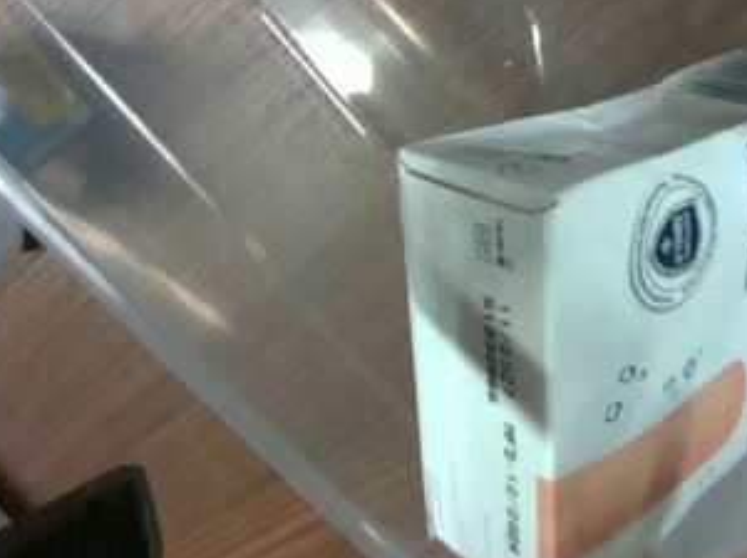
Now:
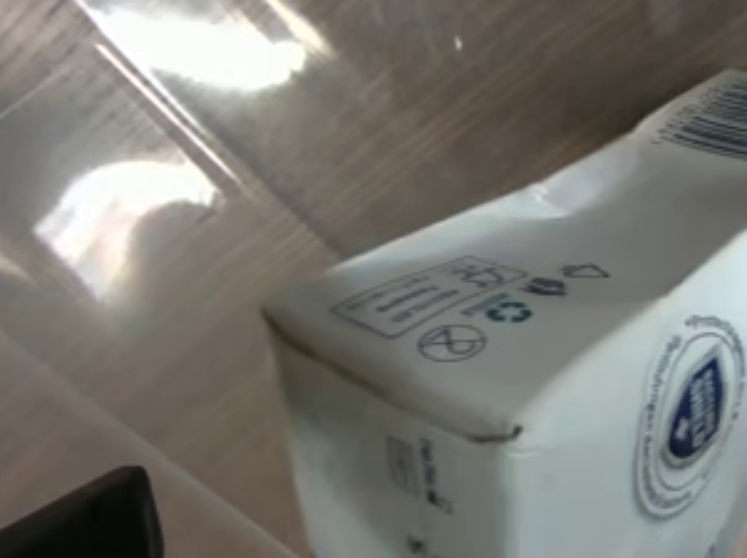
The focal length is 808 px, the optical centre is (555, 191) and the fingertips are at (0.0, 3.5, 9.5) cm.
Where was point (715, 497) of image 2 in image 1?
[696, 319]
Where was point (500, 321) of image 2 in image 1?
[549, 161]
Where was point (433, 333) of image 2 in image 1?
[506, 164]
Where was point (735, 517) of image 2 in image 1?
[714, 346]
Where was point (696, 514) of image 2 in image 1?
[678, 321]
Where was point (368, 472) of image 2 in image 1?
[462, 252]
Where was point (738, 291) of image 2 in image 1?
[713, 167]
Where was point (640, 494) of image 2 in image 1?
[635, 281]
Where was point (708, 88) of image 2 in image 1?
[721, 59]
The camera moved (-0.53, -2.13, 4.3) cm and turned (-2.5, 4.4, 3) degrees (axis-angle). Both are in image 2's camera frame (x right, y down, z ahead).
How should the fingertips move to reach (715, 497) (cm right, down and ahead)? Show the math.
In image 1: (696, 319)
Lens distortion: small
Corrected for the turn = (696, 319) rotated by (2.5, -4.4, -3) degrees = (638, 276)
Disparity in y = 276 − 497 = -221 px
Pixels from centre = 276 − 191 = 85 px
Depth = (focal length × move down − pixels from centre × move ahead) / disparity = (808 × (-2.13) − 85 × 4.3) / (-221) = (-1721.04 − 365.5) / (-221) = -2086.54 / (-221) = 9.4 cm
Right of the camera = (x − centre x) × depth / focal length = (715 − 555) × 9.4 / 808 = 1.9 cm
Down from the camera = (y − centre y) × depth / focal length = (497 − 191) × 9.4 / 808 = 3.6 cm
Offset = (right, down, depth) − fingertips = (1.9, 3.6, 9.4) − (0.0, 3.5, 9.5) = (1.9, 0.1, -0.1) cm
Between the fingers? yes
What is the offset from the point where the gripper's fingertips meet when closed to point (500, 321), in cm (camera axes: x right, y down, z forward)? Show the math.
In image 1: (549, 161)
Lens distortion: small
Corrected for the turn = (549, 161) rotated by (2.5, -4.4, -3) degrees = (484, 127)
Disparity in y = 127 − 321 = -194 px
Pixels from centre = 127 − 191 = -64 px
Depth = (focal length × move down − pixels from centre × move ahead) / disparity = (808 × (-2.13) − (-64) × 4.3) / (-194) = (-1721.04 − (-275.2)) / (-194) = -1445.84 / (-194) = 7.5 cm
Right of the camera = (x − centre x) × depth / focal length = (500 − 555) × 7.5 / 808 = -0.5 cm
Down from the camera = (y − centre y) × depth / focal length = (321 − 191) × 7.5 / 808 = 1.2 cm
Offset = (right, down, depth) − fingertips = (-0.5, 1.2, 7.5) − (0.0, 3.5, 9.5) = (-0.5, -2.3, -2.0) cm
Between the fingers? no
